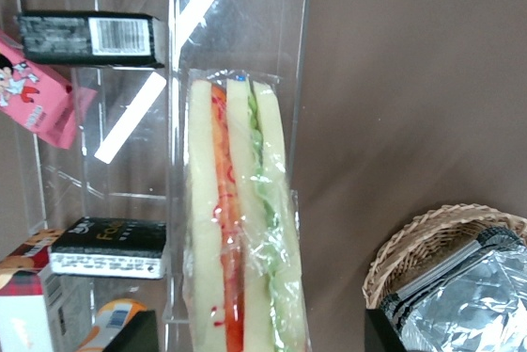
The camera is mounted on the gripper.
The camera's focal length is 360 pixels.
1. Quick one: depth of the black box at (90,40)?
About 20.5 centimetres from the camera.
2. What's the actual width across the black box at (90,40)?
That'd be about 3.0 centimetres.
